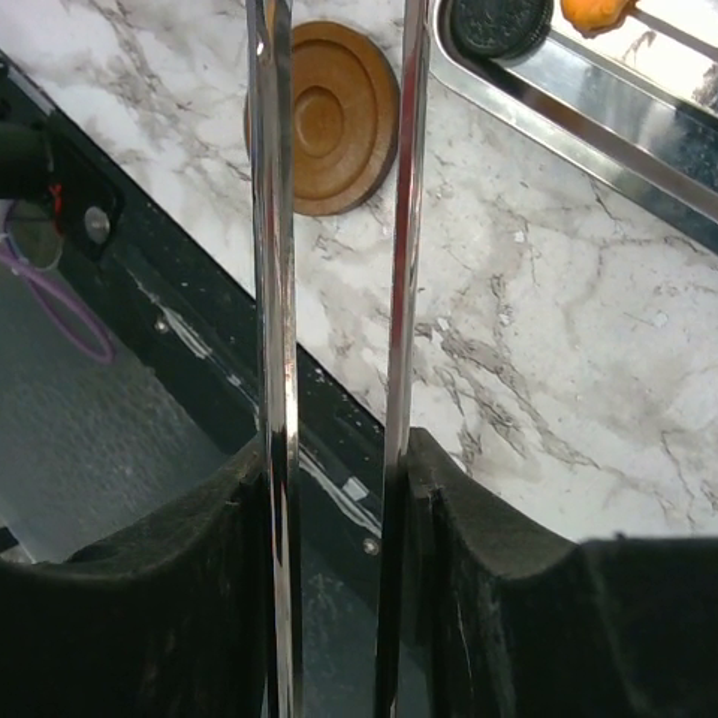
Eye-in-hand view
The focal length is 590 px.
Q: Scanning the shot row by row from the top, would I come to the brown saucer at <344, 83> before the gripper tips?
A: yes
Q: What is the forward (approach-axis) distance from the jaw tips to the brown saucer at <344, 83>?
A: approx. 25.6 cm
